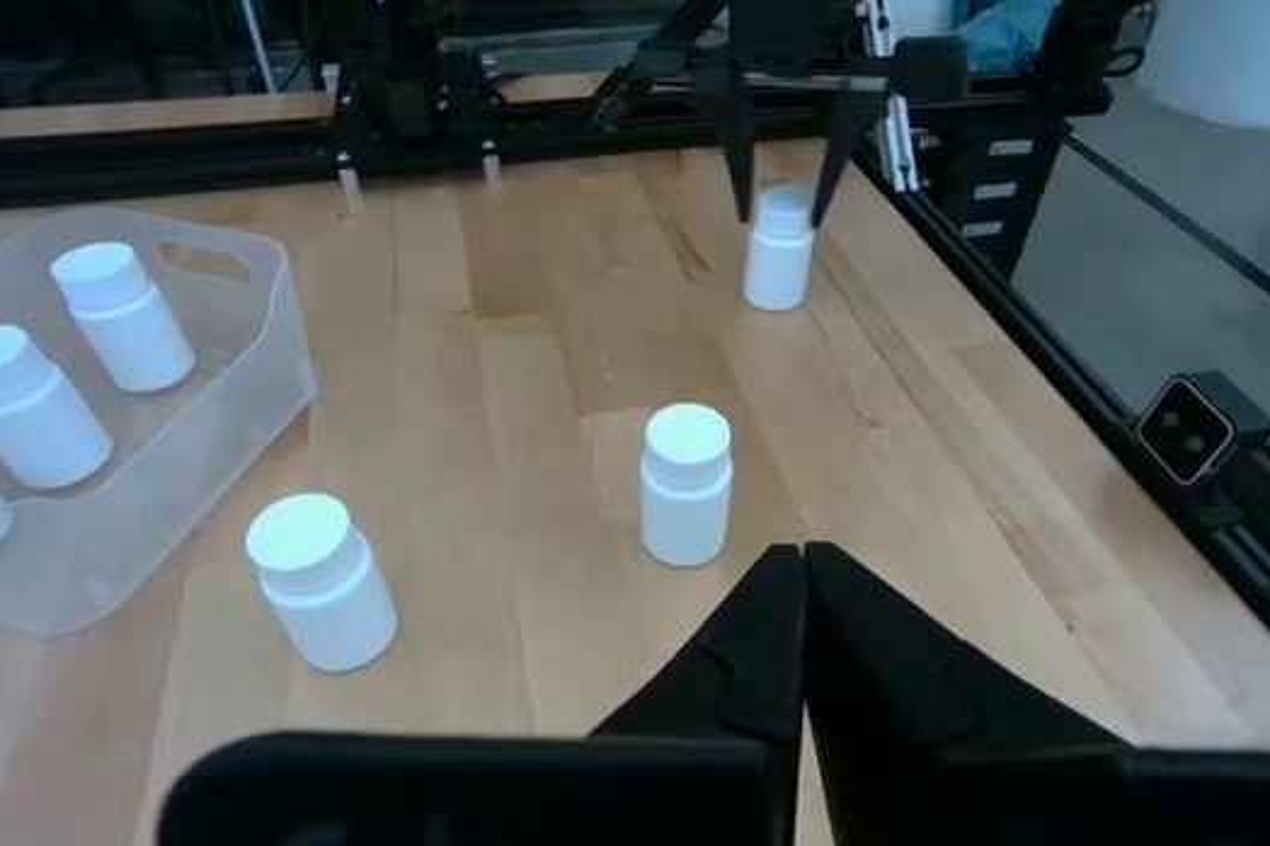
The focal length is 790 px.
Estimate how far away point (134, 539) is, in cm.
33.1
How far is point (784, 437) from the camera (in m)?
0.43
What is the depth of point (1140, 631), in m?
0.35
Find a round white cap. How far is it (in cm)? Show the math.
Location: (100, 275)
Endpoints: (85, 246), (115, 307)
Apparent span = sqrt((115 - 85)^2 + (307 - 246)^2) = 68 px
Actual span: about 3.5 cm
Distance = focal length * actual span / apparent span = 790 * 3.5 / 68 = 40.7 cm
